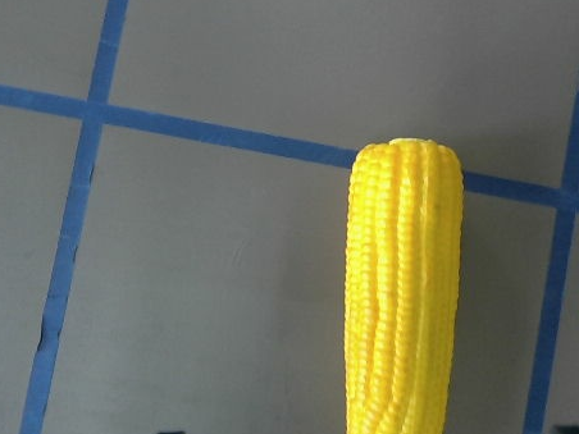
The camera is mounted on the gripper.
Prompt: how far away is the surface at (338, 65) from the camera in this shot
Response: 29.6 centimeters.

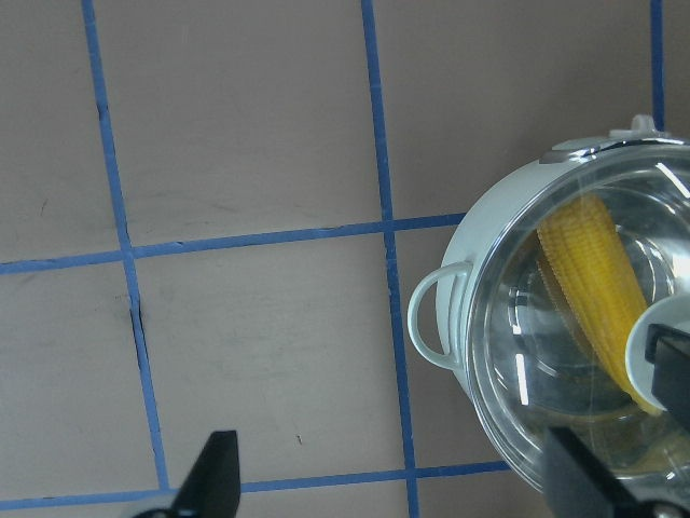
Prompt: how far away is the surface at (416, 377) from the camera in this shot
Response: 46.5 centimeters.

